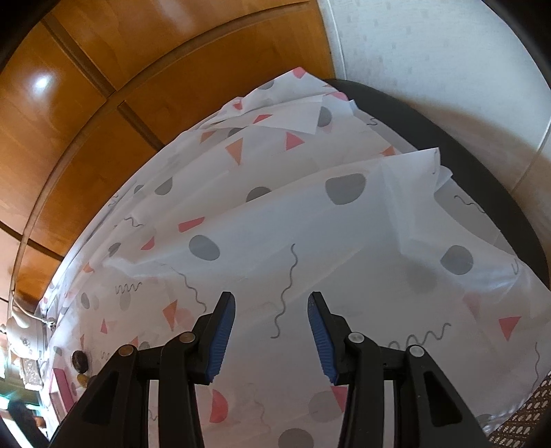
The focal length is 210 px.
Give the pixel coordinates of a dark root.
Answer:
[80, 361]

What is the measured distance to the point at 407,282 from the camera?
0.480 feet

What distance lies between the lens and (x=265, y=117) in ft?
0.78

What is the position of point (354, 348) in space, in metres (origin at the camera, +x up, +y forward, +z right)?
(-0.041, 0.068, 0.031)

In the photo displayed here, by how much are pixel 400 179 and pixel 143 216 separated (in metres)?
0.29

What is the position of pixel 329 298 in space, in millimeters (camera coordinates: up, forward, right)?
(-47, 163, 47)

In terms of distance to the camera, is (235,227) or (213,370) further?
(235,227)

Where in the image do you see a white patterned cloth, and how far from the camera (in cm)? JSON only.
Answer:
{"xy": [310, 224], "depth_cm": 16.2}

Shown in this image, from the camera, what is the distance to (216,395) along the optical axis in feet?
0.51

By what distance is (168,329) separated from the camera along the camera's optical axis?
0.20 m

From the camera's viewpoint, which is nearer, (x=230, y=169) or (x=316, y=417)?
(x=316, y=417)

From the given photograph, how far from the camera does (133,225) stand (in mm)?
251

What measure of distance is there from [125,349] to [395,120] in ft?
1.14

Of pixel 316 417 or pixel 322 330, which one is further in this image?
pixel 316 417

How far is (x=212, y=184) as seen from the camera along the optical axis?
0.816 ft

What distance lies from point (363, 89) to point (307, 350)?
0.39 metres

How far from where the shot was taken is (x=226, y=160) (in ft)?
0.80

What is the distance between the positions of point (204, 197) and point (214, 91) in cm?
19.8

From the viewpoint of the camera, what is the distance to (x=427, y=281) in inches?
5.50
